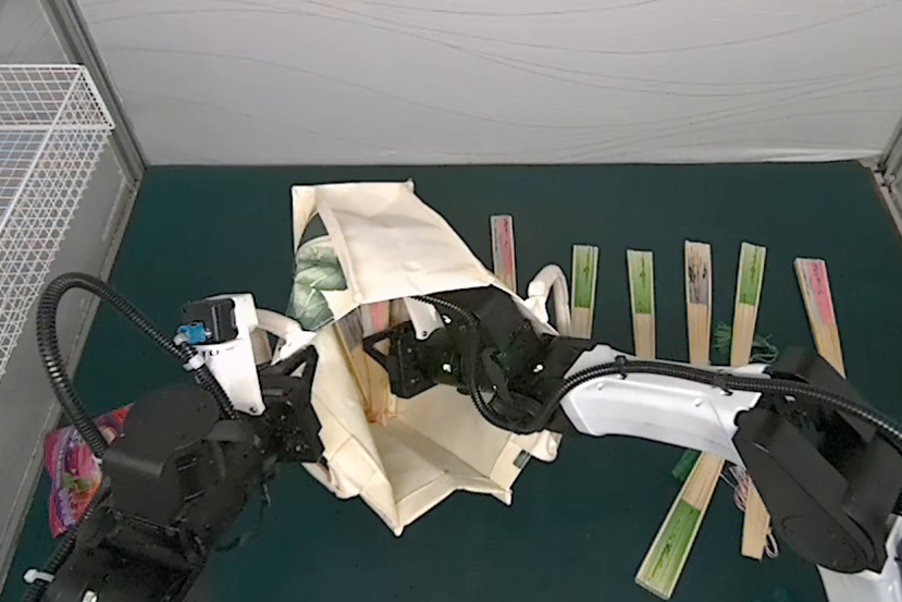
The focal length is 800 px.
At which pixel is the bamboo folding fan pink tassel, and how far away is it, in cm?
(695, 257), 112.5 cm
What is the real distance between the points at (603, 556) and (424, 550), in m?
0.194
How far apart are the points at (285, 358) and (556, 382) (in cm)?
22.7
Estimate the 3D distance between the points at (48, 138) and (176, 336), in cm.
27.4
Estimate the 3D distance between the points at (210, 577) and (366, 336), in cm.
37.8
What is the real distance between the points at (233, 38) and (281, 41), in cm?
6.4
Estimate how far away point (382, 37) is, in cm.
108.4
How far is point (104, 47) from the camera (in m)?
1.090
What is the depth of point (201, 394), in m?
0.527
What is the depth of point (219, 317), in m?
0.581
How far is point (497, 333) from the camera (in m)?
0.698
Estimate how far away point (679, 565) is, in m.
0.852
